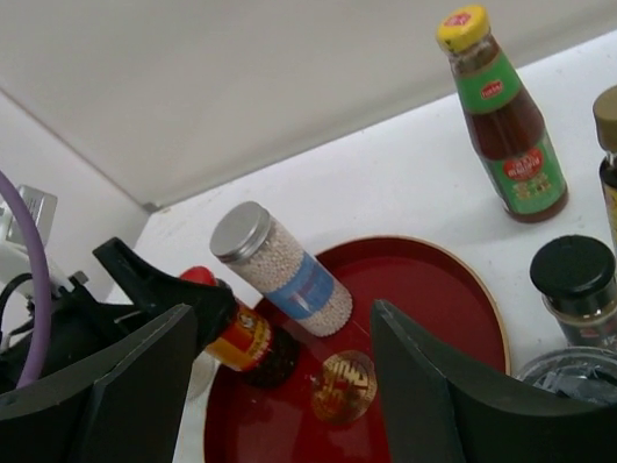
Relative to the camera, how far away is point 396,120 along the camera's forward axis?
2.034 ft

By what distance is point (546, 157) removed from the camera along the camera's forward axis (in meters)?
0.352

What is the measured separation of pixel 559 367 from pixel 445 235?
261 mm

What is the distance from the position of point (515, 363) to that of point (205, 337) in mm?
233

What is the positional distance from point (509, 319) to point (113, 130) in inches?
29.72

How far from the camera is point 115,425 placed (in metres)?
0.083

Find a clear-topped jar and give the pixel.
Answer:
[586, 377]

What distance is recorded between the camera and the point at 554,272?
248 mm

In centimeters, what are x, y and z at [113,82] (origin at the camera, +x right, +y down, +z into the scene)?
(-31.9, -24.4, 74.6)

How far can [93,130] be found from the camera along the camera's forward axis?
854 mm

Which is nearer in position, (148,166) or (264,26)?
(264,26)

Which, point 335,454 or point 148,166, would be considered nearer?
point 335,454

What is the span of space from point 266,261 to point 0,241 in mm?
190

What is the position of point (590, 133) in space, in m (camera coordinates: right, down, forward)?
(0.257, -0.089, 0.423)

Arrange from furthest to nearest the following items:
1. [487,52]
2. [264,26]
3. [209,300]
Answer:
[264,26], [209,300], [487,52]

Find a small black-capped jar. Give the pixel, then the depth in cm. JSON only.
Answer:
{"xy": [580, 297], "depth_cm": 23.7}

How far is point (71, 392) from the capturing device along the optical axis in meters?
0.075

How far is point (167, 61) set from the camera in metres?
0.688

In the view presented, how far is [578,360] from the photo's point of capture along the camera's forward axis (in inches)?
7.60
